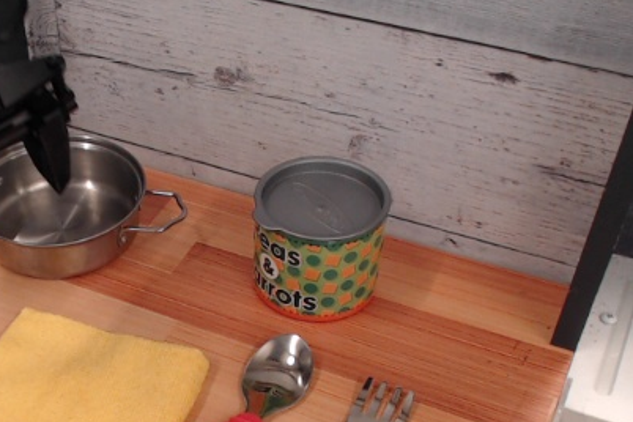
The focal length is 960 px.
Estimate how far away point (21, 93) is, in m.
0.447
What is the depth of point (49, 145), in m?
0.470
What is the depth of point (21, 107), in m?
0.468
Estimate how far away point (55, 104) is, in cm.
46.1
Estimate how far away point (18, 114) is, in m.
0.466
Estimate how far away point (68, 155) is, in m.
0.483
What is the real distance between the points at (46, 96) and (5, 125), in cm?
2.4
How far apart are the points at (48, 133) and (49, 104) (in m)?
0.013
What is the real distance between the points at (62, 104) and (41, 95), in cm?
1.3
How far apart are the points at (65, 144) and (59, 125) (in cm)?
1.3
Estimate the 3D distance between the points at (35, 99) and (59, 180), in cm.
4.7
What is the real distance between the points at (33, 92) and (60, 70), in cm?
1.7
